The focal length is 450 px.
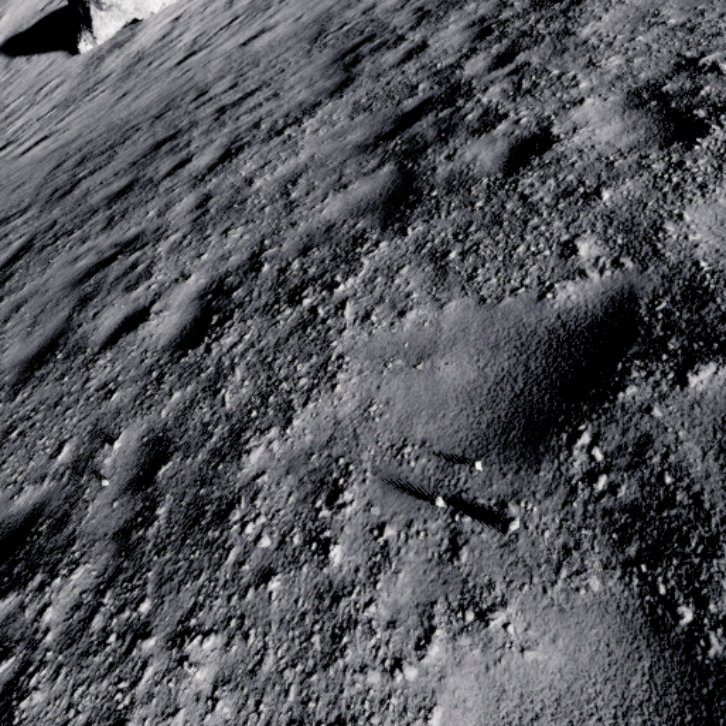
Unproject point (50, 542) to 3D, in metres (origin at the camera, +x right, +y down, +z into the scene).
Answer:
(-2.10, 1.20, 2.94)

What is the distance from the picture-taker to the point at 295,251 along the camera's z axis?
14.1 feet

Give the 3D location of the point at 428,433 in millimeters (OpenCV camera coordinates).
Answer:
(346, 381, 2477)

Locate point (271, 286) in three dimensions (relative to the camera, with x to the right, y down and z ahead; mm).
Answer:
(-835, -691, 4029)

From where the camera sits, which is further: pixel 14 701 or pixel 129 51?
pixel 129 51

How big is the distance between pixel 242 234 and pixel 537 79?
11.4 feet

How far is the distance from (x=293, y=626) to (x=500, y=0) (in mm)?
8710

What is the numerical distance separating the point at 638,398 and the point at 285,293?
2.69m

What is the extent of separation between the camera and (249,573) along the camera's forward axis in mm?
2317

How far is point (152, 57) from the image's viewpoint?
1539 centimetres

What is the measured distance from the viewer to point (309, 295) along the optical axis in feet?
12.2

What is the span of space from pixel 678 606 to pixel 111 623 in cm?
265

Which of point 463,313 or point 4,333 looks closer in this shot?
point 463,313

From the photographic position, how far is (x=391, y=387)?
2.78m

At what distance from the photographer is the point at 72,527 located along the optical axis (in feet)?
9.70

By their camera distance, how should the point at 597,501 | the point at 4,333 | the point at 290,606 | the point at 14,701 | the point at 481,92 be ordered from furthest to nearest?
the point at 4,333 > the point at 481,92 > the point at 14,701 > the point at 290,606 > the point at 597,501

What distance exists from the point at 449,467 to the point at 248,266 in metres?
3.02

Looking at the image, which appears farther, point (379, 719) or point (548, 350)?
point (548, 350)

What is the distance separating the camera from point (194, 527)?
8.58 feet

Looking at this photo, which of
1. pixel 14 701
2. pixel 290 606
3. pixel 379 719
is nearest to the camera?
pixel 379 719

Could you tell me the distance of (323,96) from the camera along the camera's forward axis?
703cm

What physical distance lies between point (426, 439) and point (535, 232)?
1.76 metres

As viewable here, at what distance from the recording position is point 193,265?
4862 millimetres
